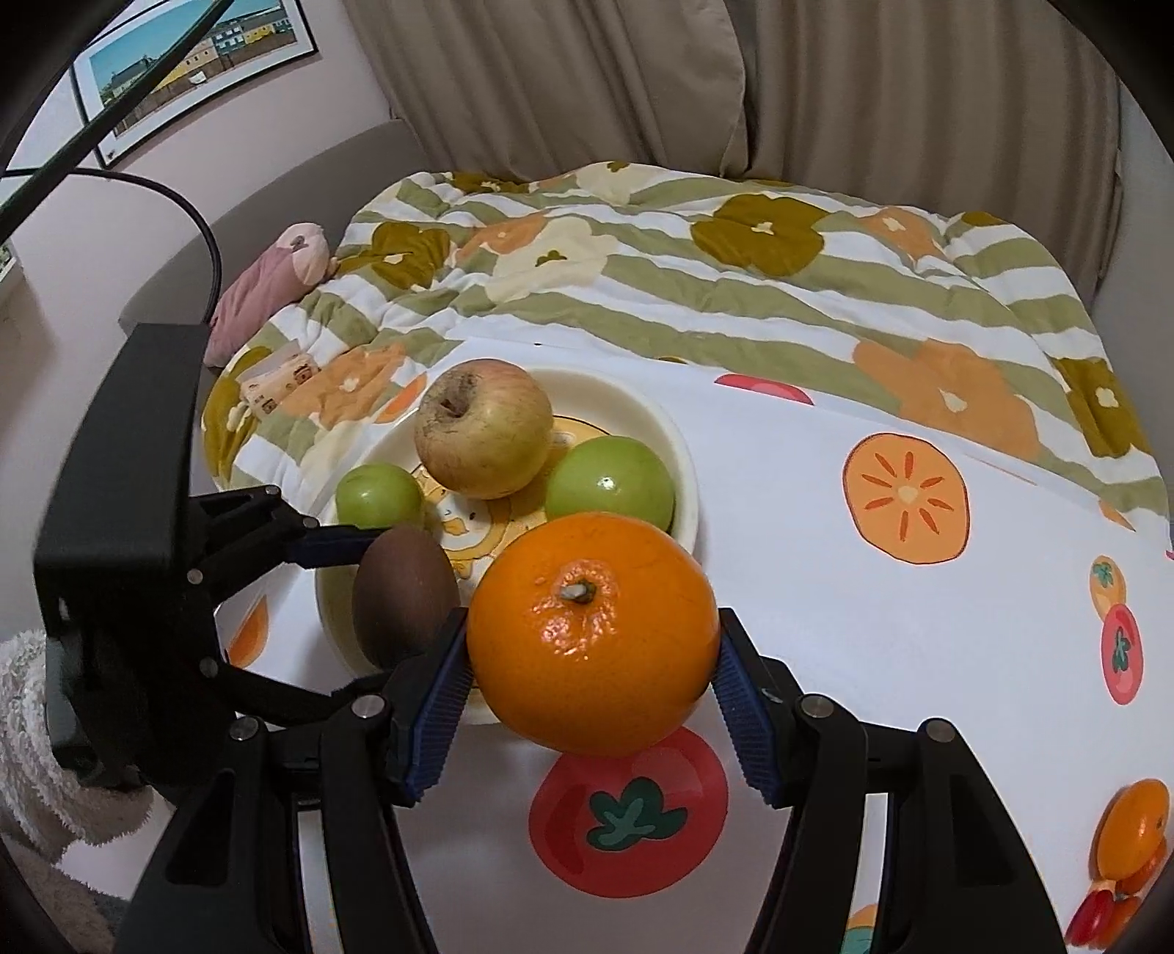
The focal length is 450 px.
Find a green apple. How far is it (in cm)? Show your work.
Location: (617, 475)
Edges: (551, 474), (673, 486)
Size in pixels = √((673 - 551)² + (486 - 474)²) = 123 px
Physical size ≈ 5.0 cm
Distance = focal length × physical size / size in pixels = 450 × 5.0 / 123 = 18.3 cm
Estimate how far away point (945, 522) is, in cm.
17.9
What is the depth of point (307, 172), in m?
0.796
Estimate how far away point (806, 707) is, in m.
0.070
